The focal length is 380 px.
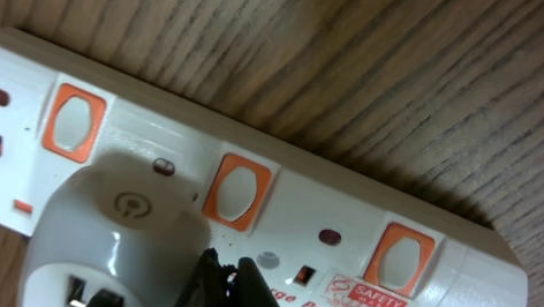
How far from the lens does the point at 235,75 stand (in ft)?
0.393

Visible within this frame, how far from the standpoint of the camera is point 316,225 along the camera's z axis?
11.5 cm

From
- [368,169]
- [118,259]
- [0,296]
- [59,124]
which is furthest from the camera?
[0,296]

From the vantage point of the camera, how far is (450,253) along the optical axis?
11.8cm

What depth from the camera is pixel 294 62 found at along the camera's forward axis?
117 millimetres

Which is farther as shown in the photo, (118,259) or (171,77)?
(171,77)

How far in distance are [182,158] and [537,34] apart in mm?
105

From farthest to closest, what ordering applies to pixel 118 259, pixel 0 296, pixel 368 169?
pixel 0 296, pixel 368 169, pixel 118 259

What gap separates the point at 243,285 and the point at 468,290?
78 millimetres

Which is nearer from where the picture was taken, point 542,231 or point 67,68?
point 67,68

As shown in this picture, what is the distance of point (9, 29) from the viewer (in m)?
0.113

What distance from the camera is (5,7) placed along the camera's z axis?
4.52 inches

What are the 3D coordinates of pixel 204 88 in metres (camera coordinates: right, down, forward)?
(-0.023, -0.022, 0.123)

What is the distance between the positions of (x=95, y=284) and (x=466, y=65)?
0.382 ft

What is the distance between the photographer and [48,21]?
0.116 metres

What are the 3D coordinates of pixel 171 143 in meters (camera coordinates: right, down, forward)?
(-0.030, -0.003, 0.109)

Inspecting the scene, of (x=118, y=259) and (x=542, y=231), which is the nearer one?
(x=118, y=259)

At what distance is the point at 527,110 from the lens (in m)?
0.118

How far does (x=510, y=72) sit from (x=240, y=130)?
0.080 metres

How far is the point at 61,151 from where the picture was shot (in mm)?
108

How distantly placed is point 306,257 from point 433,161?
5.3 centimetres

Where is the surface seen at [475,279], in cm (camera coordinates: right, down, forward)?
(6.1, 3.8, 11.9)
